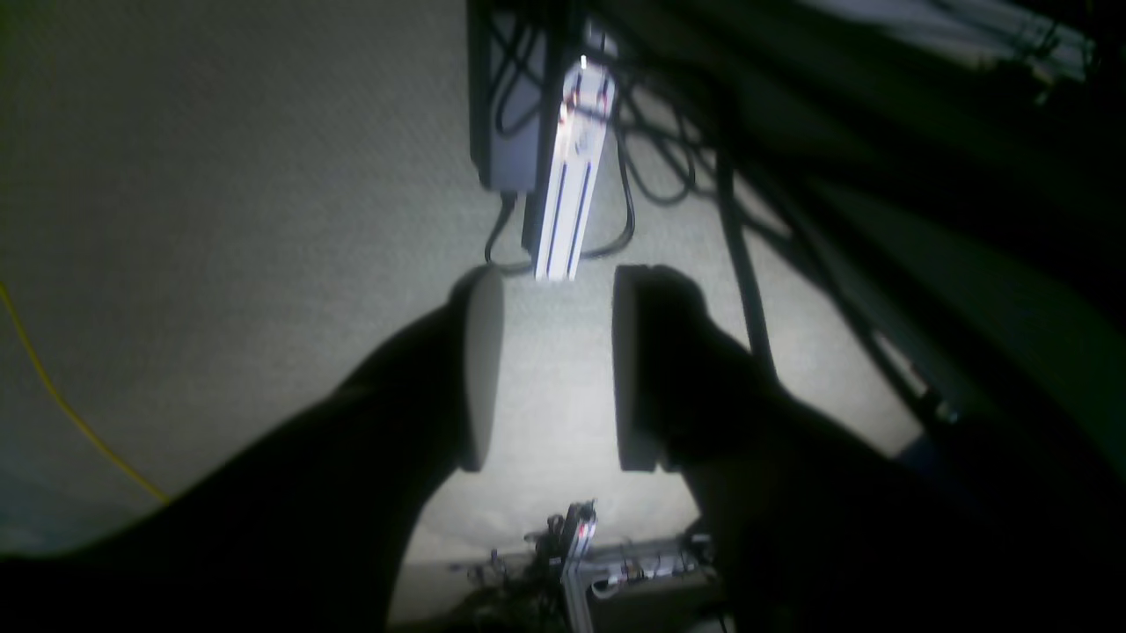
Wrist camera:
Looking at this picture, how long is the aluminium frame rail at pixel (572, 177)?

0.282 meters

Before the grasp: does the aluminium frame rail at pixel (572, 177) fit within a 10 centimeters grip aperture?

yes

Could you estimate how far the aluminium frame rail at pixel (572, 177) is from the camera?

0.581 meters

